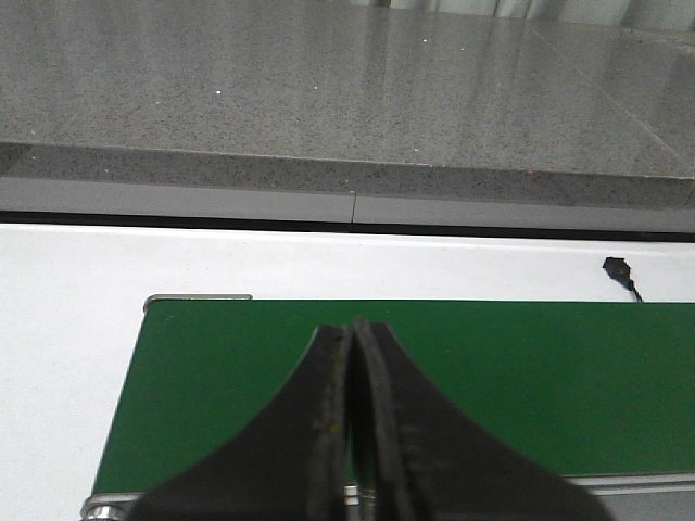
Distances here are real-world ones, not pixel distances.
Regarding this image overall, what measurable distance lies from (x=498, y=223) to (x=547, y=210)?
0.056m

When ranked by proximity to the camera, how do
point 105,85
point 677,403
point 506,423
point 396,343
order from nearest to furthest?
point 396,343, point 506,423, point 677,403, point 105,85

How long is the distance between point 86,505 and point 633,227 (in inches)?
24.54

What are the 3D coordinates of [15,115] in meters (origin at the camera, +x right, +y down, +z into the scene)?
(-0.349, -0.127, 0.563)

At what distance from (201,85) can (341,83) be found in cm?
18.5

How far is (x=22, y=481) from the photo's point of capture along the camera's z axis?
0.356 m

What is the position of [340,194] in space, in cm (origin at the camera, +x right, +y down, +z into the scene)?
(-0.9, -4.6, 58.4)

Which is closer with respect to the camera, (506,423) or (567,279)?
(506,423)

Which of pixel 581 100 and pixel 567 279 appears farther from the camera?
pixel 581 100

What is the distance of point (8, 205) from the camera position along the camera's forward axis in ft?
1.883

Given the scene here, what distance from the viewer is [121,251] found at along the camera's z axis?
55.0 cm

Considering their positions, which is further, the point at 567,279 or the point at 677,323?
the point at 567,279

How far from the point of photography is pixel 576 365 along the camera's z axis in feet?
1.280

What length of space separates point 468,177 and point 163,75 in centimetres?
41.0

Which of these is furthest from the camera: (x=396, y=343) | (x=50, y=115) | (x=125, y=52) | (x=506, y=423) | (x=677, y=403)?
(x=125, y=52)

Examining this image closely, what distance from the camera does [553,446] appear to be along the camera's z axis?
1.099 ft

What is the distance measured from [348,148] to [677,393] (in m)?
0.367

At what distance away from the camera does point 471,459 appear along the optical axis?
63 millimetres

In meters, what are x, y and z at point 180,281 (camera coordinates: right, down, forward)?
(-0.164, 0.044, 0.523)

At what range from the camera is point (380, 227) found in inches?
24.46

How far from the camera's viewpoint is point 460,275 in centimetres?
57.0

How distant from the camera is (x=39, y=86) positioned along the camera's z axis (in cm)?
62.5

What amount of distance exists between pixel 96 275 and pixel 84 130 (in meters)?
0.152
